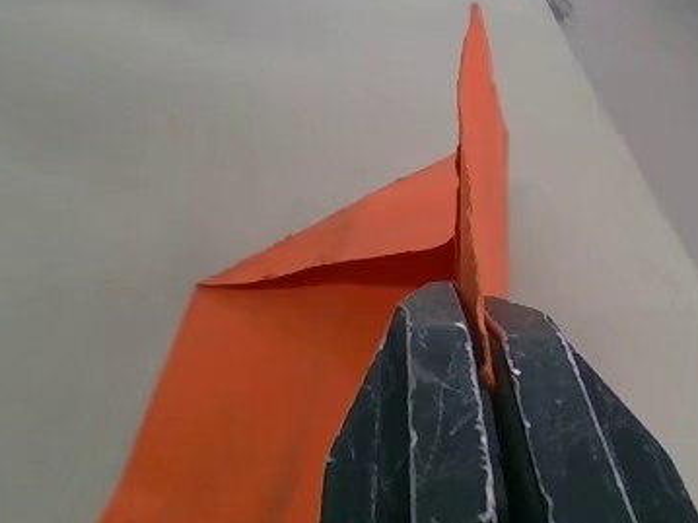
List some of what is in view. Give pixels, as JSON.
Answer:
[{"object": "paper", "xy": [261, 422]}]

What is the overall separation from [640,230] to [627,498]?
0.705 ft

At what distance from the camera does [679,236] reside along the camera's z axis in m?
0.264

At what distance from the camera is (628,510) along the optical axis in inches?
2.34

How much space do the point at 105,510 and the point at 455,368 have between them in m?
0.104

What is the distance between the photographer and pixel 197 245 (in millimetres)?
195

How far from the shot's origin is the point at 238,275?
188mm

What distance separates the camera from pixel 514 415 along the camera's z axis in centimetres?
6.8

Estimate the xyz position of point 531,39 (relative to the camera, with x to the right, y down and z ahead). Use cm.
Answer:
(7.6, -9.2, 30.8)

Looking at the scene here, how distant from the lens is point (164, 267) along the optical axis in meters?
0.188

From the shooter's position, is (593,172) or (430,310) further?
(593,172)

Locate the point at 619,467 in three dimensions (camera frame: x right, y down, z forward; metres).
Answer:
(0.023, 0.017, 0.063)

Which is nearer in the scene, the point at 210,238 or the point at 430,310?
the point at 430,310

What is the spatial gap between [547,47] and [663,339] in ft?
0.451

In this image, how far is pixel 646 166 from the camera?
0.284m

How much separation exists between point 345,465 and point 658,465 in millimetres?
27

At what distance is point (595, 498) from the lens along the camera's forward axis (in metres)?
0.060
